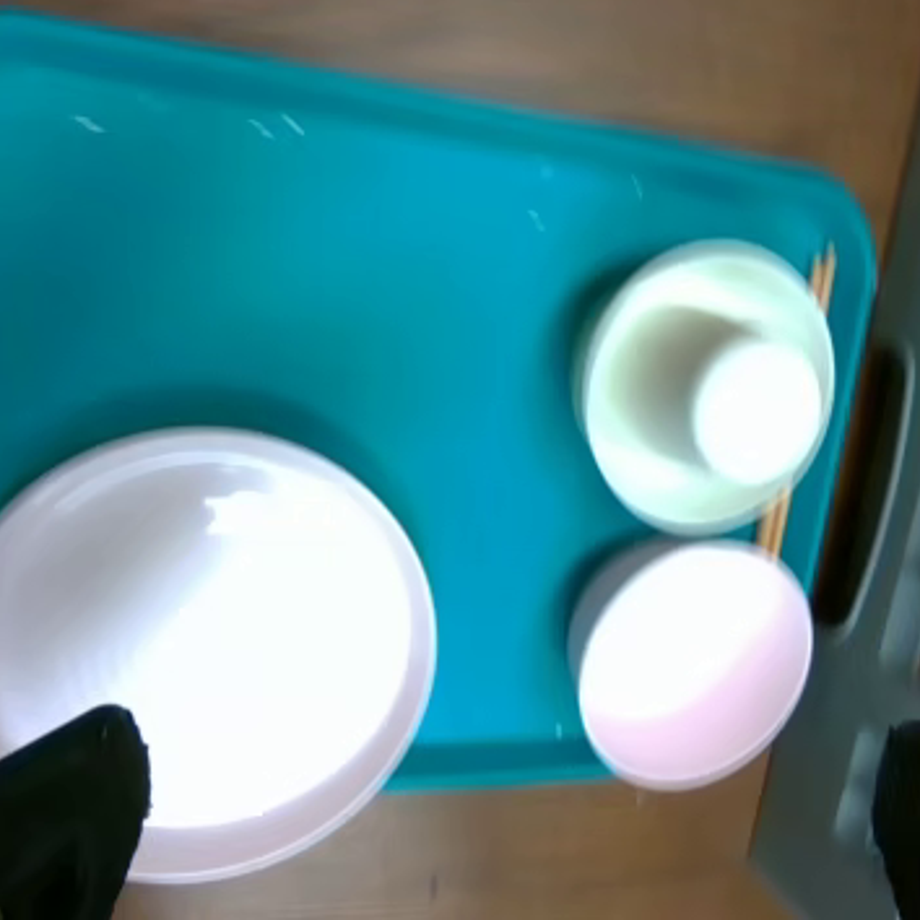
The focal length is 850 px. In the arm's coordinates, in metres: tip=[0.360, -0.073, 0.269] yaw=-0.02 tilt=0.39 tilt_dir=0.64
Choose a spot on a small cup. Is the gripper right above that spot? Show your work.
Small cup: pixel (757, 409)
Spot straight below the gripper: (308, 394)
Error right in the image ≈ 0.157 m
Error up in the image ≈ 0.002 m
Image right, in the arm's axes = (cos(yaw), sin(yaw)) = (cos(-0.02), sin(-0.02)) = (1.000, -0.020)
Image up, in the arm's axes = (-sin(yaw), cos(yaw)) = (0.020, 1.000)
Move = error right * image right + error up * image up = 0.157 * (1.000, -0.020) + 0.002 * (0.020, 1.000) = (0.157, -0.001) m
Target = tip + move = (0.360, -0.073) + (0.157, -0.001) = (0.517, -0.074) m
Distance to move = sqrt(0.157^2 + (-0.001)^2) = 0.157 m
Lined up (within 0.02 m)? 0.157 >= 0.02, so no
